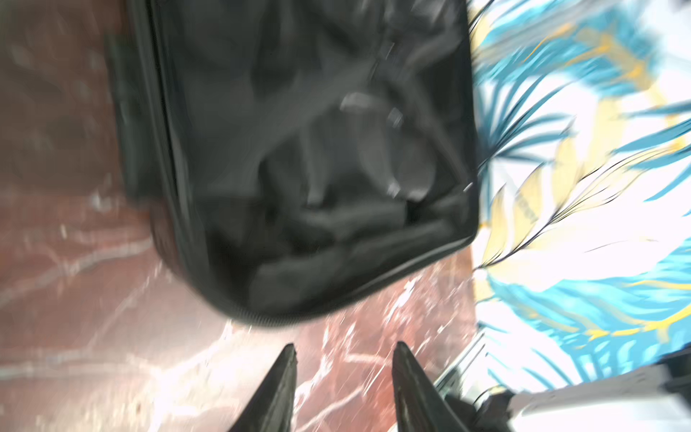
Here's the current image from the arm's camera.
What's the difference between how far the point at (x=522, y=102) is and how far the point at (x=344, y=373) is from the camera?
approximately 0.324m
depth from camera for the point at (x=319, y=362)
approximately 0.290m
Guess how far the point at (x=126, y=273) is from the lens.
approximately 0.174m
So which is further, the point at (x=477, y=46) or the point at (x=171, y=324)?
the point at (x=477, y=46)
i need the depth for the point at (x=467, y=382)
approximately 0.601m
What's the spatial distance between the point at (x=344, y=373) and the point at (x=171, y=324)?
approximately 0.219m
What is the Euclidean distance between the point at (x=126, y=273) and the point at (x=522, y=102)?
approximately 0.848m
Please estimate how far the point at (x=477, y=46) lies from the point at (x=467, y=382).
approximately 0.838m
